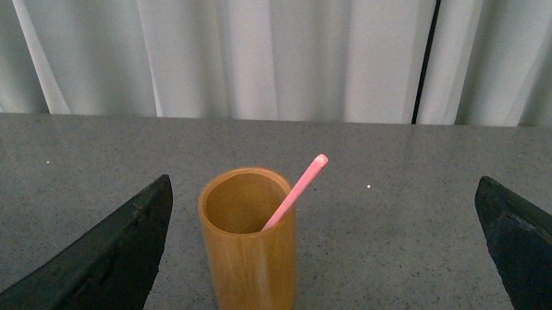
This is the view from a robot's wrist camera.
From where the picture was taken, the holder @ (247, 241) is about 27.8 cm away.
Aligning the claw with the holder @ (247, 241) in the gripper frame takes 3.9 cm to the left and 16.0 cm down.
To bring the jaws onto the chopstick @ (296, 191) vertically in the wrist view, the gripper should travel 11.0 cm down.
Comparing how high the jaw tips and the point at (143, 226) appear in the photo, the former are higher.
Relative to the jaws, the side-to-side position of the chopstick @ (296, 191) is 0.2 cm to the left.
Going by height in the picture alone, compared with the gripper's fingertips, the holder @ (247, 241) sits lower.
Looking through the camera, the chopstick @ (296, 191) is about 25.3 cm away.
